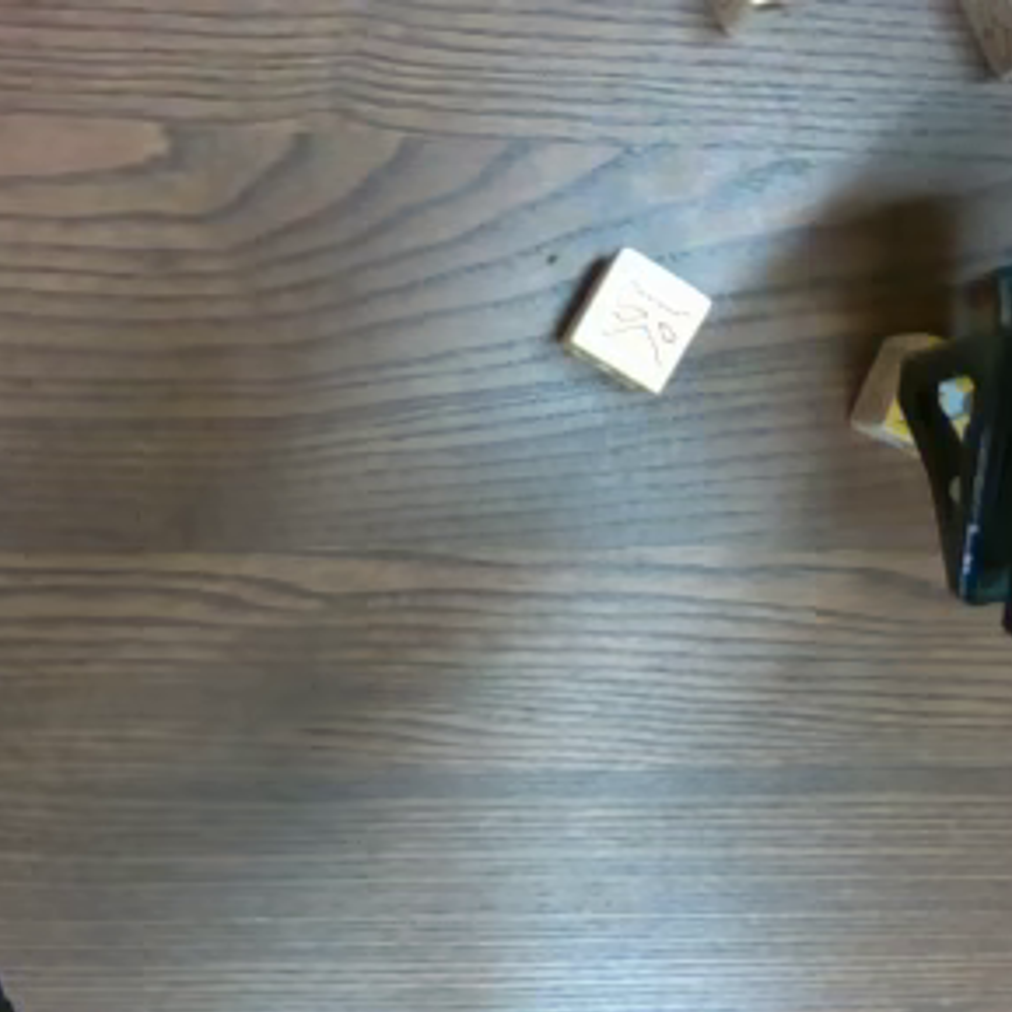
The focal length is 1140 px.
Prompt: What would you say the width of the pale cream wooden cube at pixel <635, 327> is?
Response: 0.030 meters

